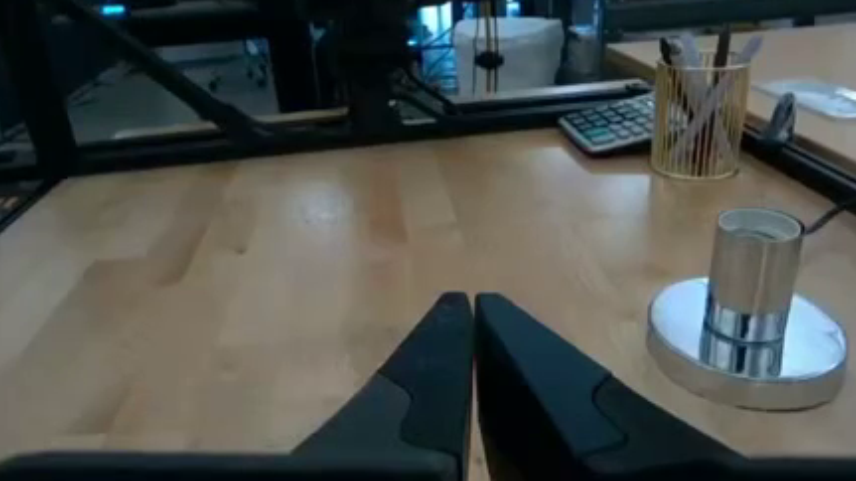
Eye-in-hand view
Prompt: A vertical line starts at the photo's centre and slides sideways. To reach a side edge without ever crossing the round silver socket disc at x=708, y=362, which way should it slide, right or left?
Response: Left.

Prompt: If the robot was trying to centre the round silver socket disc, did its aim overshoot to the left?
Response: Yes.

